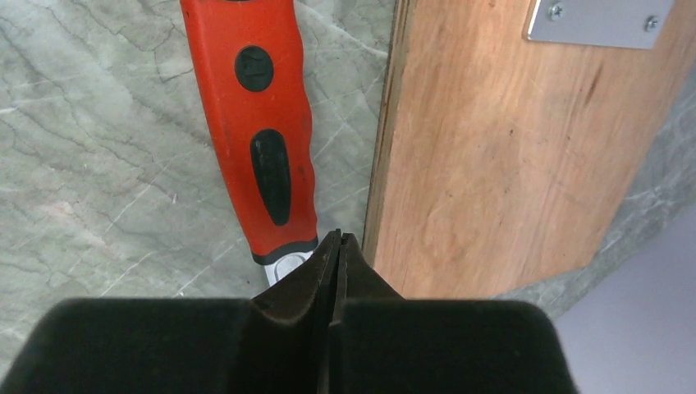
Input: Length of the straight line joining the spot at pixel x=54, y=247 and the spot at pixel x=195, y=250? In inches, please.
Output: about 1.9 inches
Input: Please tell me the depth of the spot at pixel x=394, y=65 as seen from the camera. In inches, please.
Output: about 5.8 inches
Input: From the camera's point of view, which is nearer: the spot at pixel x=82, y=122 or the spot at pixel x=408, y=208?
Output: the spot at pixel x=82, y=122
